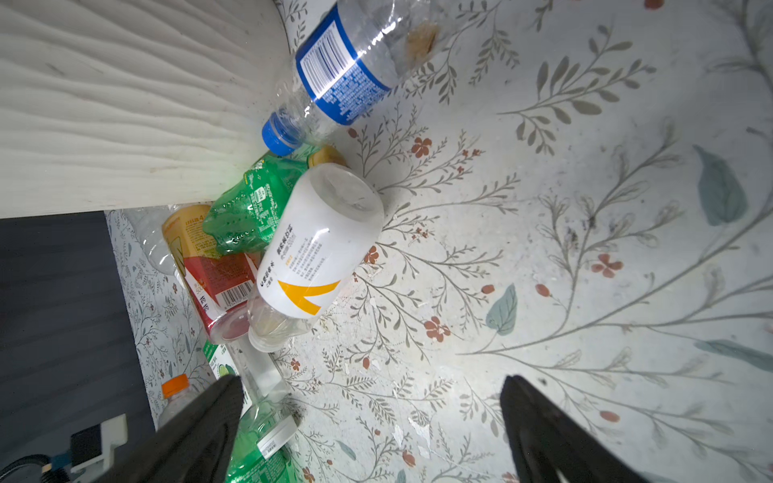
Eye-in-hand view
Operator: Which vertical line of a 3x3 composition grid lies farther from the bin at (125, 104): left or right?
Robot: right
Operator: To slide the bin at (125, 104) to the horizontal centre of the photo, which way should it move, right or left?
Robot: right
